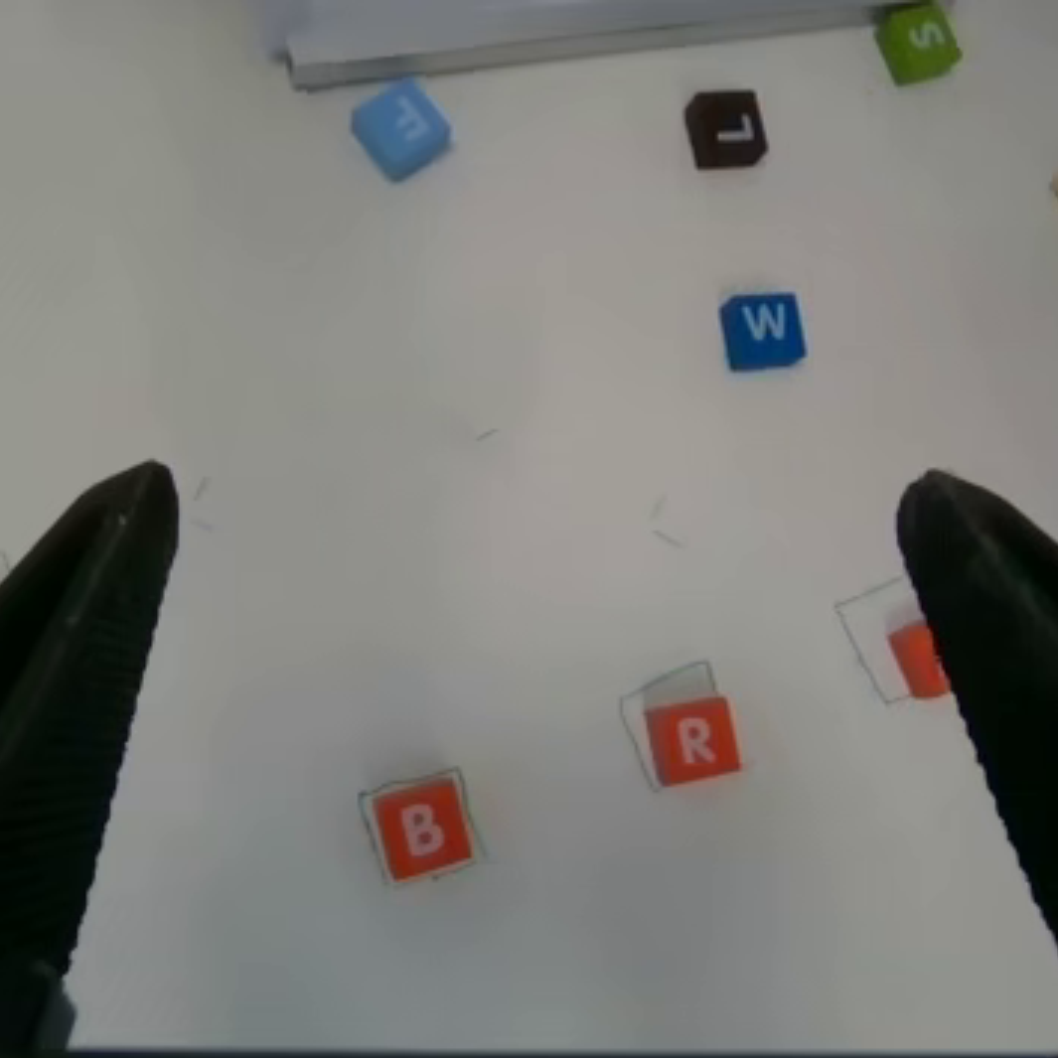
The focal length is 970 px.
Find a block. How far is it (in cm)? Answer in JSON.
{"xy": [403, 132], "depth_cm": 39.1}
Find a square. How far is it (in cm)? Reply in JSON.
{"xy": [418, 809], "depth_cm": 34.8}
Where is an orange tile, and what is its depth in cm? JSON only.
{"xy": [689, 728], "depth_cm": 37.3}
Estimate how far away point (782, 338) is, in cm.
41.1
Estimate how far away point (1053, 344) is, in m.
0.458
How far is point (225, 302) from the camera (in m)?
0.381
